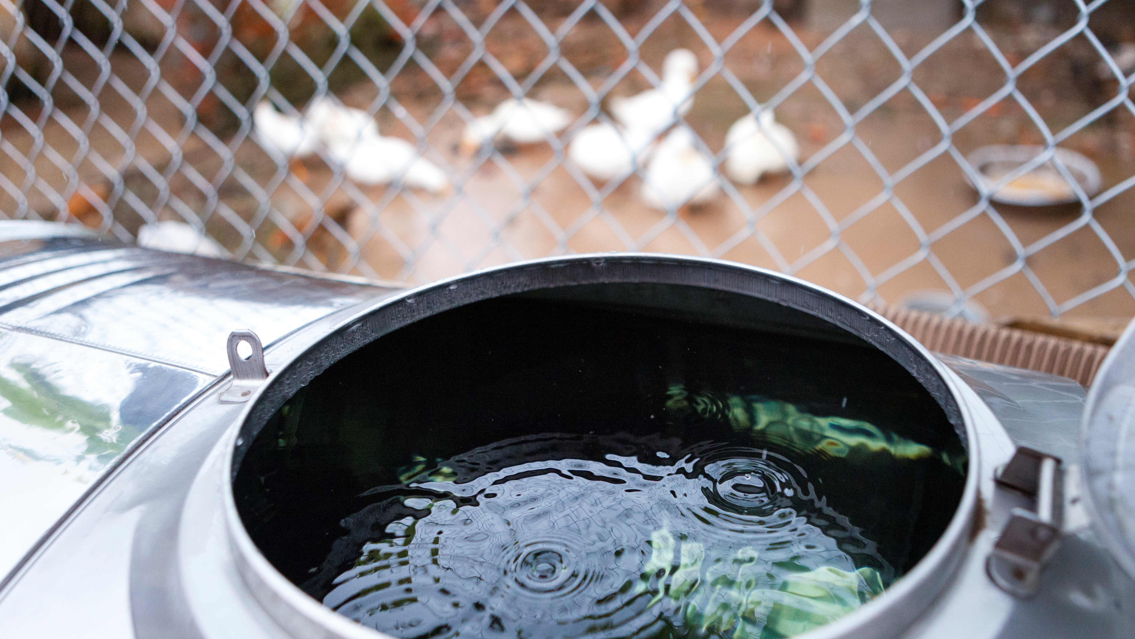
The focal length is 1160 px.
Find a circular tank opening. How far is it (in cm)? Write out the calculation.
Position in the image: (603, 475)
Edge pixels: (233, 491), (963, 465)
Size in pixels = √((963 − 233)² + (491 − 465)²) = 730 px
Real size ≈ 49.0 cm
Distance = focal length × real size / size in pixels = 1160 × 49.0 / 730 = 77.9 cm
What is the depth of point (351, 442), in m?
0.771
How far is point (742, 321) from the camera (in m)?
0.794
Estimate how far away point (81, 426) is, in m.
0.705
